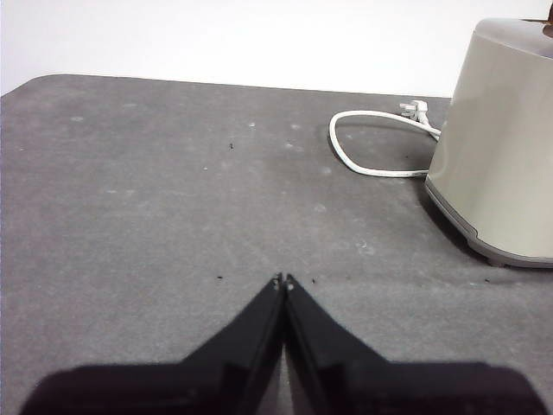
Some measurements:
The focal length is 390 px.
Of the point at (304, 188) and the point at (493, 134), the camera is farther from the point at (304, 188).
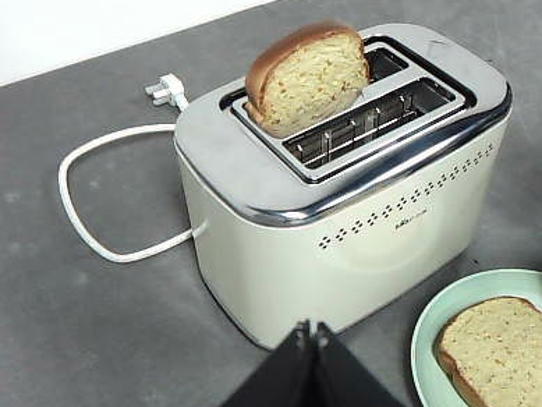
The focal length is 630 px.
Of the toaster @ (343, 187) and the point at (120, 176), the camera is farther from the point at (120, 176).
